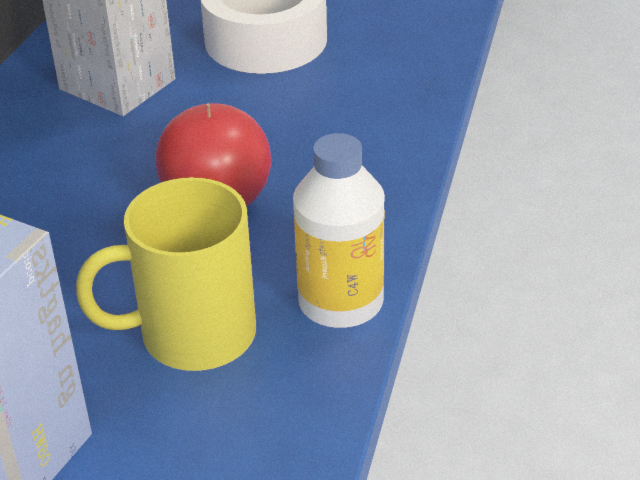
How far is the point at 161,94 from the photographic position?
3.510 feet

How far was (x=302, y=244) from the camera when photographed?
2.697 feet

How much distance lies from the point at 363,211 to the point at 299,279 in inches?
3.11

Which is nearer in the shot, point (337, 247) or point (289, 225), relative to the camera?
point (337, 247)

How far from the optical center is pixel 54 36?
1.04m

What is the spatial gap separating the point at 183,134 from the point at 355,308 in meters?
0.18

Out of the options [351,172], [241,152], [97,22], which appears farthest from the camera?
[97,22]

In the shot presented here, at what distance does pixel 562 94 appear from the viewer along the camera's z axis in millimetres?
2527

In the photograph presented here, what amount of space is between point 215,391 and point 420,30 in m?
0.46

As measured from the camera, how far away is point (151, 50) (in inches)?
41.12

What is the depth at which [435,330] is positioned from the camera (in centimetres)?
203.5

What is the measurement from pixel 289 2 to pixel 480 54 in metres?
0.18

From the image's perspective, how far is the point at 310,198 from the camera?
80.1cm

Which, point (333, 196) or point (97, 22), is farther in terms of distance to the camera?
point (97, 22)

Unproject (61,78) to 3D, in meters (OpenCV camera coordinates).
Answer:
(-0.216, -0.135, 1.068)

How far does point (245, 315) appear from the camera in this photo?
0.82 meters

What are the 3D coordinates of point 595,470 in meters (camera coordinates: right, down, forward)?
(0.391, 0.327, 1.813)

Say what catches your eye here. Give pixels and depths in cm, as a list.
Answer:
- bottle (339, 236): 80.1 cm
